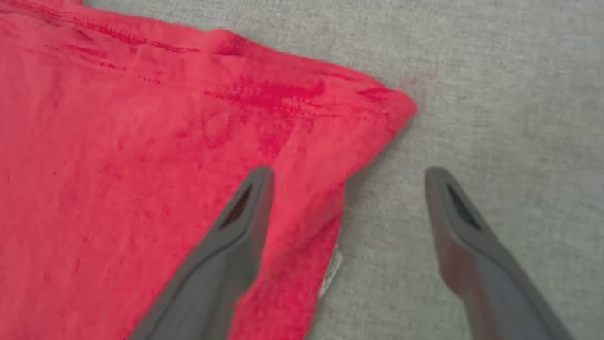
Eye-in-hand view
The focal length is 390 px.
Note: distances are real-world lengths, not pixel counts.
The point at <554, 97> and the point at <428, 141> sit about 5 cm from each other.
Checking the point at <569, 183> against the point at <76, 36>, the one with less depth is the point at <569, 183>.
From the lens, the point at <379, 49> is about 16 cm away.
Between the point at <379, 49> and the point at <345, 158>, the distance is 5 cm.
